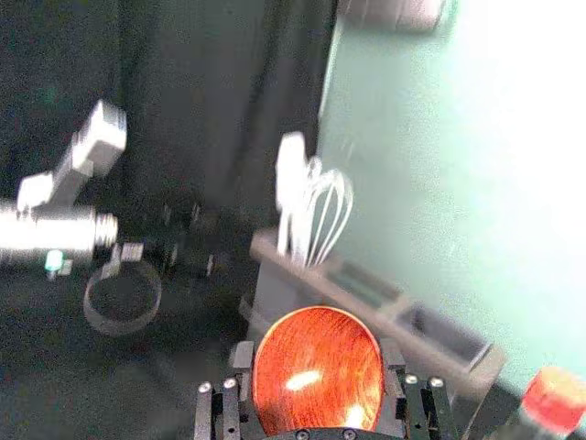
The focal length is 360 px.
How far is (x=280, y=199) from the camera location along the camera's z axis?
0.33 meters

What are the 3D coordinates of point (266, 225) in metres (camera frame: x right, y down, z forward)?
(-0.075, 0.015, 1.065)

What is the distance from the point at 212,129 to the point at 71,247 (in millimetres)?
566

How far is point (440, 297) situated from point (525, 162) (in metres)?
0.34

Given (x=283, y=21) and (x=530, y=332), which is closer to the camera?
(x=530, y=332)

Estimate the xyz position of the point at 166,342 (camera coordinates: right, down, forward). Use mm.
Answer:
(-150, 145, 428)

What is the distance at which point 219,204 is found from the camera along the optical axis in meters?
0.97

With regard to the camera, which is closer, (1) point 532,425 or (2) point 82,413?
(1) point 532,425

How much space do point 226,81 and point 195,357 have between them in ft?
2.10

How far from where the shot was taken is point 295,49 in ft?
2.87

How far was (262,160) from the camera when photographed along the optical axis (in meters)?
0.96

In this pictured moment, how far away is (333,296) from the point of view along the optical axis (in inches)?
11.78

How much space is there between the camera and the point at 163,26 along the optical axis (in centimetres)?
72.0

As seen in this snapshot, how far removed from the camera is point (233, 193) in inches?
38.64

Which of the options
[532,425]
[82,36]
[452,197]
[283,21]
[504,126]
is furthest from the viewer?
[283,21]

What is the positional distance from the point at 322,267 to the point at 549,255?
561mm

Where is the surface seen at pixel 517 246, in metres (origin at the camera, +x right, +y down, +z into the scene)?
(0.442, 0.049, 0.702)

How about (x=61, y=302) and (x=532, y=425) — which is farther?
(x=61, y=302)

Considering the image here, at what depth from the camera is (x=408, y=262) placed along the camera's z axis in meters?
0.86

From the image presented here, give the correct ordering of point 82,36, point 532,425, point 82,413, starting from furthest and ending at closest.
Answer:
point 82,36
point 82,413
point 532,425

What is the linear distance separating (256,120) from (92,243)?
61.9cm

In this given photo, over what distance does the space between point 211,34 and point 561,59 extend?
0.67m

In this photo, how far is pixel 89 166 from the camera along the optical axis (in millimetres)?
311
